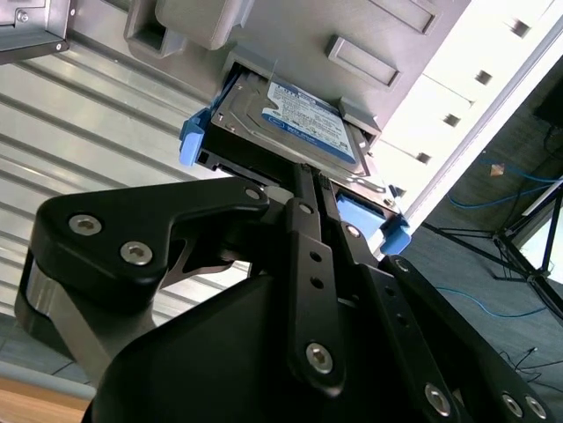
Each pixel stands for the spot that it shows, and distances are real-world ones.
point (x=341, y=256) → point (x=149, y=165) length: 27.1 cm
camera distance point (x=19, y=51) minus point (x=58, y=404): -54.0 cm
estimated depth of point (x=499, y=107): 29.3 cm
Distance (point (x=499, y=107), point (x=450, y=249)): 120.6 cm
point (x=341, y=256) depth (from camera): 11.1 cm
